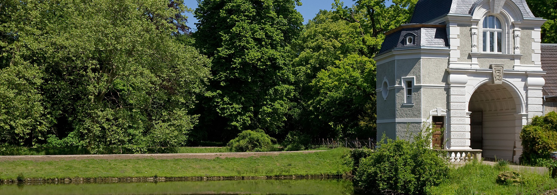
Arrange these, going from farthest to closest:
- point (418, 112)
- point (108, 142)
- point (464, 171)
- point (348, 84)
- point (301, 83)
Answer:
point (301, 83) > point (348, 84) > point (108, 142) > point (418, 112) > point (464, 171)

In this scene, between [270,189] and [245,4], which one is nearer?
[270,189]

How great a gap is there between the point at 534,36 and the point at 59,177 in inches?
938

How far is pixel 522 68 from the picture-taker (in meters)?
25.1

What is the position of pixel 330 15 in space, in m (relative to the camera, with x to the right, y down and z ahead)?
(4.27, -6.77, 42.97)

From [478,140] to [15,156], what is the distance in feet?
80.6

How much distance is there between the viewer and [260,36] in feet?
115

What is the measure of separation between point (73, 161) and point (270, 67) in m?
15.1

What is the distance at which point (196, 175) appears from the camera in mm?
26207

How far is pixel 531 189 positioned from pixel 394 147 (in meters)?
5.17

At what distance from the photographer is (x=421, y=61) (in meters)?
24.1

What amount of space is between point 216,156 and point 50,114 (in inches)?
433

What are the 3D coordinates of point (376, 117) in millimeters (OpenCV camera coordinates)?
(5376, 1067, 28510)

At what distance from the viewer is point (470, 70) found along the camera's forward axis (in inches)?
964

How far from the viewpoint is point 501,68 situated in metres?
24.7

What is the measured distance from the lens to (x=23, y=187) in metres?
22.0

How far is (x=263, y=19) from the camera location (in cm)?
3644

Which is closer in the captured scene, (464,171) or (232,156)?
(464,171)

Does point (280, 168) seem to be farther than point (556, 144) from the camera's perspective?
Yes

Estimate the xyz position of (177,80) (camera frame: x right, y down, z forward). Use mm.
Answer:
(-6196, -1073, 31662)

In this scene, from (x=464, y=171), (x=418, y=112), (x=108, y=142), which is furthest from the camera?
(x=108, y=142)

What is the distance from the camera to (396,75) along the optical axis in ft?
81.2

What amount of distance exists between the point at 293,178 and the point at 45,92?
50.7 ft
